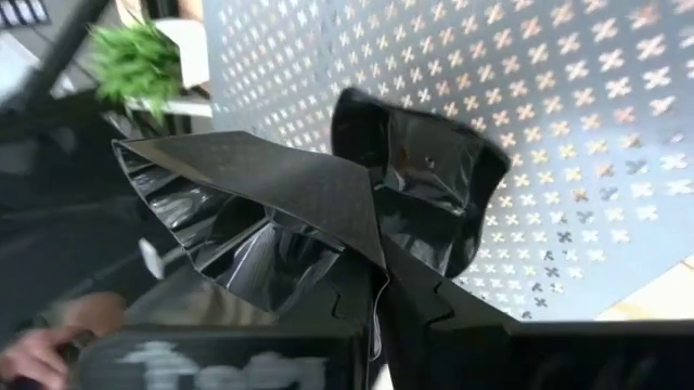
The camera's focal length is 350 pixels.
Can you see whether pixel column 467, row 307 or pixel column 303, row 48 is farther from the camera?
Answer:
pixel column 303, row 48
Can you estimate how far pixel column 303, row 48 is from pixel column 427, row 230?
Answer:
approx. 13.5 cm
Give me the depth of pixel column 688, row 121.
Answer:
approx. 12.6 cm
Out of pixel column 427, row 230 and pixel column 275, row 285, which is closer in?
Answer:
pixel column 275, row 285
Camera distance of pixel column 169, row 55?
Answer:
approx. 44.7 cm
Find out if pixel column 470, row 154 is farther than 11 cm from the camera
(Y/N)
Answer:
Y
